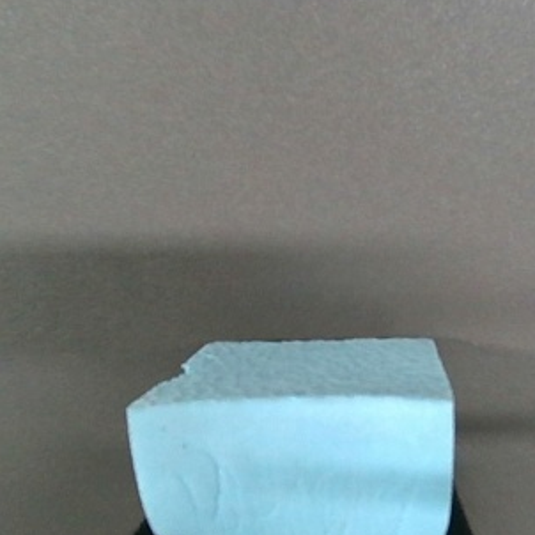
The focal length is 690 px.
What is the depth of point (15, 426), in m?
0.19
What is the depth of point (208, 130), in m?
0.17
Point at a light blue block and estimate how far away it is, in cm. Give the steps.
Pixel: (293, 461)
Opposite edges: (149, 519), (447, 519)
Apparent size = 447 - 149 = 298 px
Real size: about 5.4 cm
Depth = focal length * real size / apparent size = 690 * 5.4 / 298 = 12.5 cm
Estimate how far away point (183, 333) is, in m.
0.18
